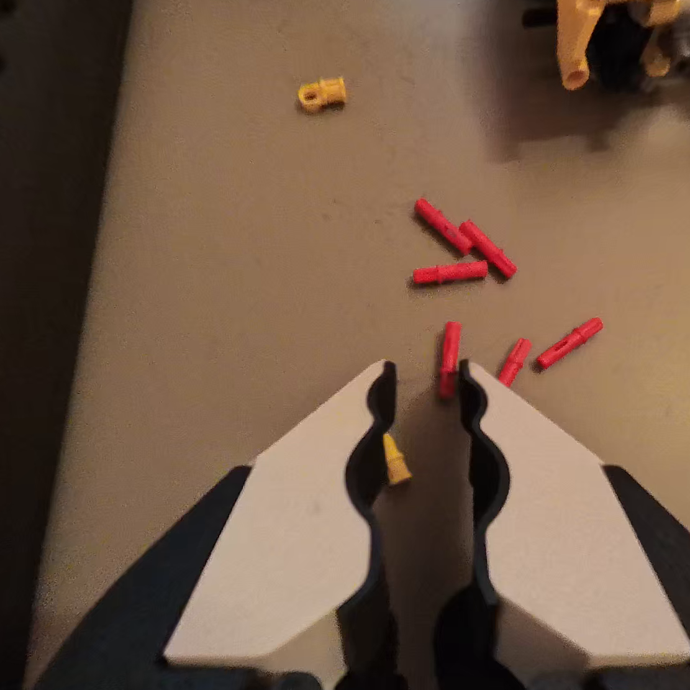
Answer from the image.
The distance from the camera to the red pins at column 461, row 249 is 16.4 cm.
Between point column 382, row 380 and point column 475, row 193, the one that comes first in depth is point column 382, row 380.
Measured in 3D, the distance from point column 236, row 240 to the red pins at column 461, row 249 is 7.4 cm.
